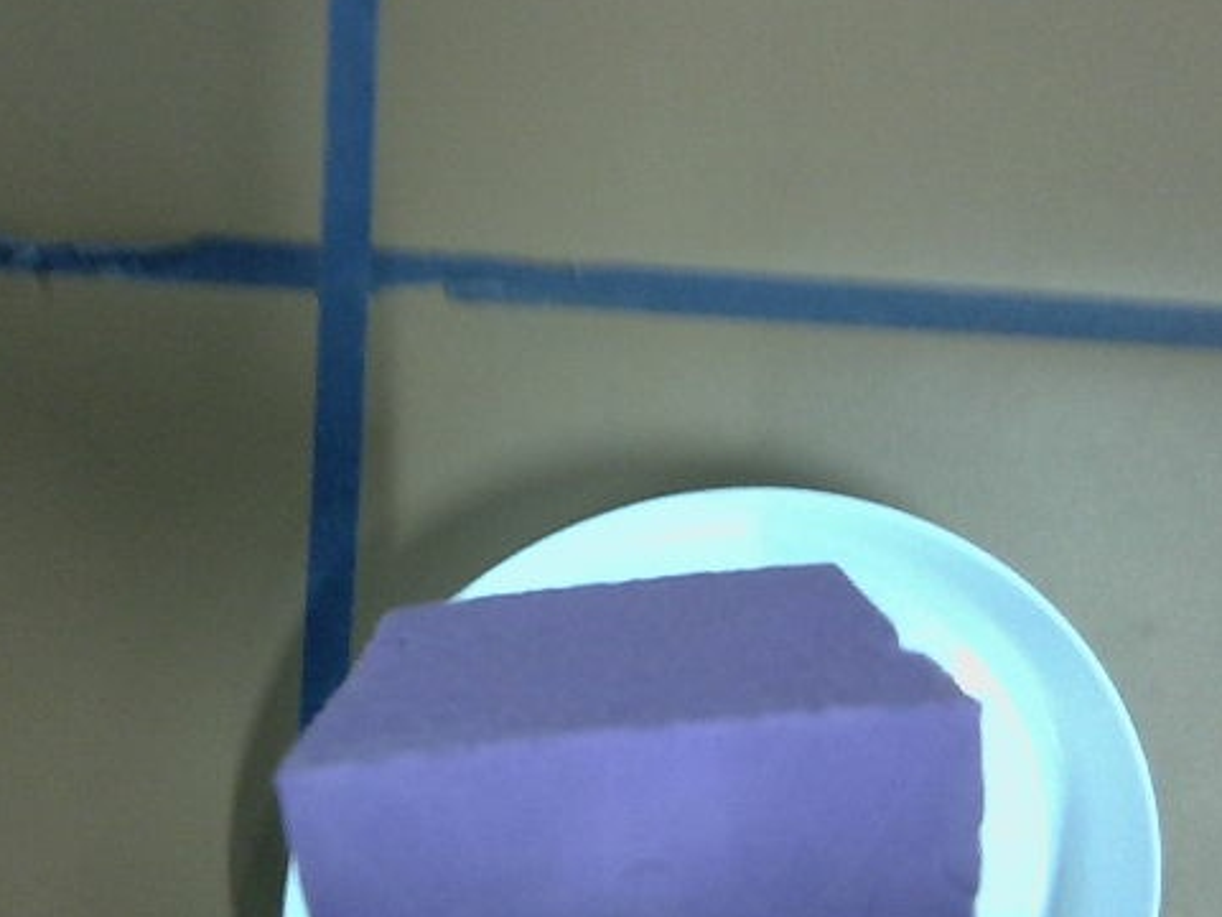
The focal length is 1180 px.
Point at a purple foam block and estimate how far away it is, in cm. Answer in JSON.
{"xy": [640, 821], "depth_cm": 11.0}
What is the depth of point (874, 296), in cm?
27.9
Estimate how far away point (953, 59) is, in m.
0.274
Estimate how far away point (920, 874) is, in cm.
11.1
